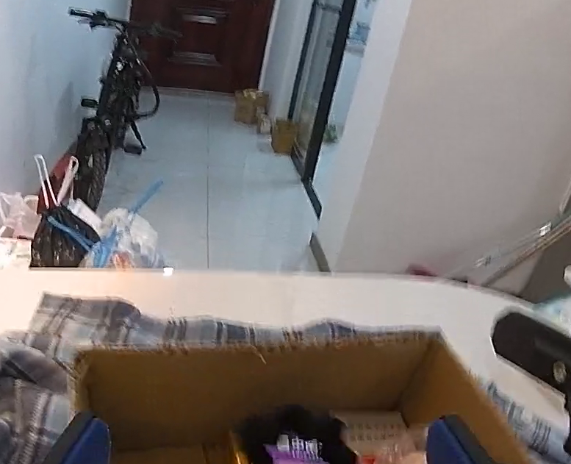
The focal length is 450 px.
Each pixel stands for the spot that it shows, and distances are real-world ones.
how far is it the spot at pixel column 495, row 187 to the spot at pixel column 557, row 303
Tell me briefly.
Looks like 4.3 feet.
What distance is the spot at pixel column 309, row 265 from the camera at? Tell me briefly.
Roughly 6.1 feet from the viewpoint.
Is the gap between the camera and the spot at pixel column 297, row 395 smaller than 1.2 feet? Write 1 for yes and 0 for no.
1
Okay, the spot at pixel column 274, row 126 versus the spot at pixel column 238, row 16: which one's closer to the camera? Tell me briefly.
Looks like the spot at pixel column 274, row 126.
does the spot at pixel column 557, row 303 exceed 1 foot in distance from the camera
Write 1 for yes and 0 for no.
1
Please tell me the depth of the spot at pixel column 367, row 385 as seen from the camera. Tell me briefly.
Around 0.8 feet.
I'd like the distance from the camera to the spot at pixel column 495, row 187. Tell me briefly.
Depth: 5.2 feet.
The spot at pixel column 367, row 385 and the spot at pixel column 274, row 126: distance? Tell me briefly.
It comes to 9.4 feet.
